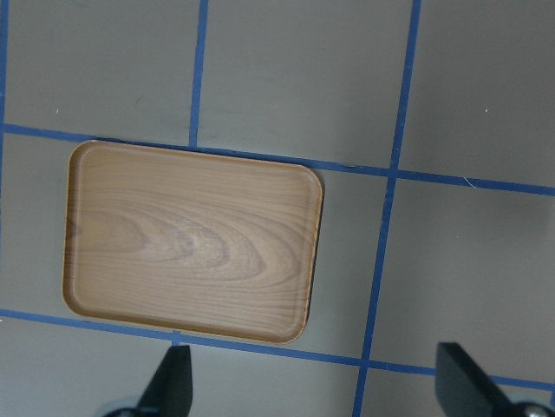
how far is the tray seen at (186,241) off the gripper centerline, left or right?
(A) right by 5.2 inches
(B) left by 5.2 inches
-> B
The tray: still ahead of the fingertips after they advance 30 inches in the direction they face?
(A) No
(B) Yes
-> A
